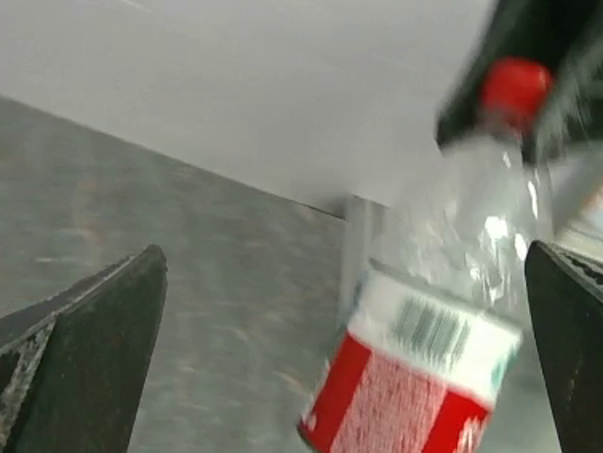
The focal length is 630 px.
<question>Compare point (339, 282) with point (491, 263): which one is closer to the camera?</question>
<answer>Point (491, 263)</answer>
<question>camera distance: point (216, 284) less than point (368, 394)? Write 1 for yes and 0 for no.</question>
<answer>0</answer>
<question>Give me the direct distance from point (491, 263) to point (368, 394). Say it as you would aloud.</question>
<answer>Six centimetres</answer>
<question>I'd like the distance from the camera to point (48, 359). Say it as you would aloud.</question>
<answer>Ten centimetres</answer>
